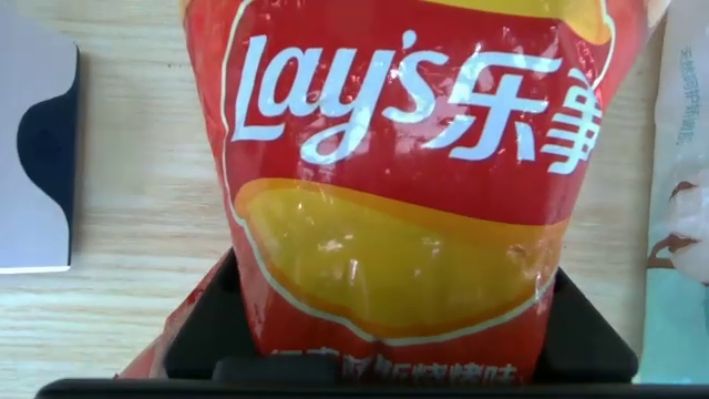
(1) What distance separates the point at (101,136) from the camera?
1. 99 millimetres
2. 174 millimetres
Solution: 2
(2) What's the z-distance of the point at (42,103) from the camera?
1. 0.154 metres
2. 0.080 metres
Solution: 1
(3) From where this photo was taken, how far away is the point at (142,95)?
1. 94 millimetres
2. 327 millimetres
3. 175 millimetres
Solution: 3
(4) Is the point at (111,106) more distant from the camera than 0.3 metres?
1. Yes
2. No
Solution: 2
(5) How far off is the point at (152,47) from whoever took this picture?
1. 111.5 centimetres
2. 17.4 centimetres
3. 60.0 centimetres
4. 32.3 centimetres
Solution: 2
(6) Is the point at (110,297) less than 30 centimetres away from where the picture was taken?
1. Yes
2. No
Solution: 1
